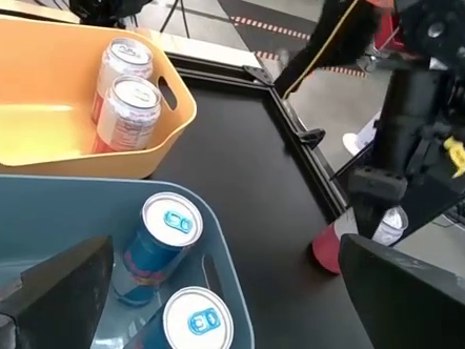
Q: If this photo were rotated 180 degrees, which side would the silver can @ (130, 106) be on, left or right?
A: Right
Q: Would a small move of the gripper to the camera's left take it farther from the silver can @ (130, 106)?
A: No
